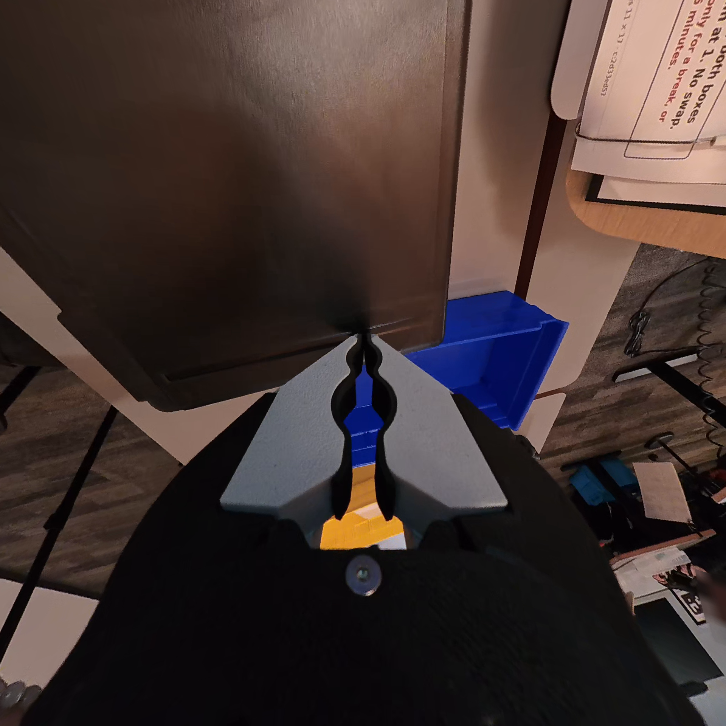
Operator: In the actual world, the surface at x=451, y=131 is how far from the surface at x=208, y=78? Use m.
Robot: roughly 0.076 m
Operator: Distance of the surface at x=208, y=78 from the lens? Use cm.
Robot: roughly 8.3 cm
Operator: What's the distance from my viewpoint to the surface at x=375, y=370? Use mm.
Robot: roughly 113 mm
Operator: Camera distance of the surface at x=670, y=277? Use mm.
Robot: roughly 1470 mm
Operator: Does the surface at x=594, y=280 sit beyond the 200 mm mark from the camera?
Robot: yep
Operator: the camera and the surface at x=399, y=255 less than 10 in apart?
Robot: yep
